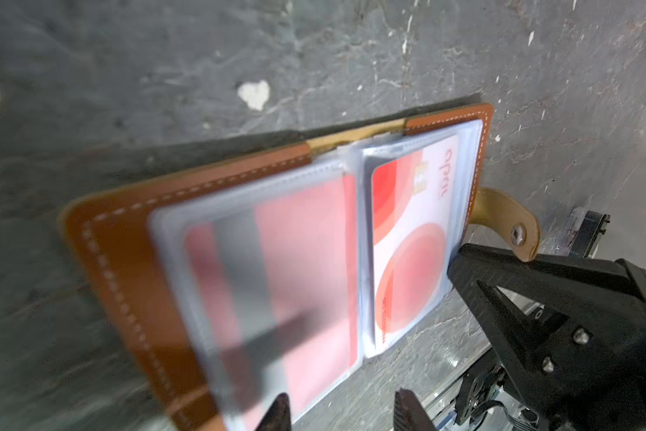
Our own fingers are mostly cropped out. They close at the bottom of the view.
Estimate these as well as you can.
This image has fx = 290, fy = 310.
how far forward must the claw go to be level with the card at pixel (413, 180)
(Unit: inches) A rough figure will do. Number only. 2
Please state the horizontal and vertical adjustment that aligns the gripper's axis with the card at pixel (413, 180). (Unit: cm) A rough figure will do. 3 to the right; 6 up
